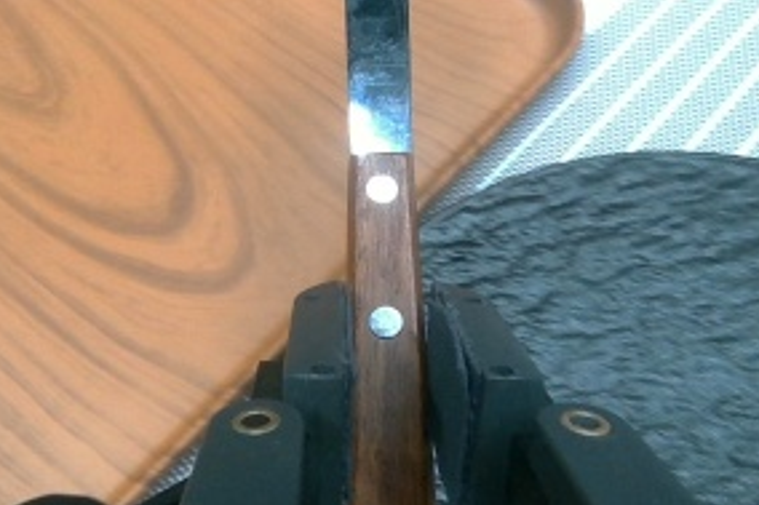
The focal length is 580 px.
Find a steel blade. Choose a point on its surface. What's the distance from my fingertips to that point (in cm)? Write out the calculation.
Where the fingertips would meet: at (386, 362), depth ~ 11.2 cm
Steel blade: at (378, 78), depth ~ 11.3 cm
Forward = object depth - fingertip depth = 11.3 - 11.2 = 0.1 cm
Right of the fingertips ~ -0.2 cm
Down from the fingertips ~ -5.5 cm
Total distance = sqrt(forward**2 + right**2 + down**2) = sqrt(0.1**2 + (-0.2)**2 + (-5.5)**2) = 5.5 cm
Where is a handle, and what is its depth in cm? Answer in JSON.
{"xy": [383, 399], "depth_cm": 9.4}
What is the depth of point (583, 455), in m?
0.066
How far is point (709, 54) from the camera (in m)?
0.190
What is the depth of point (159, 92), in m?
0.193
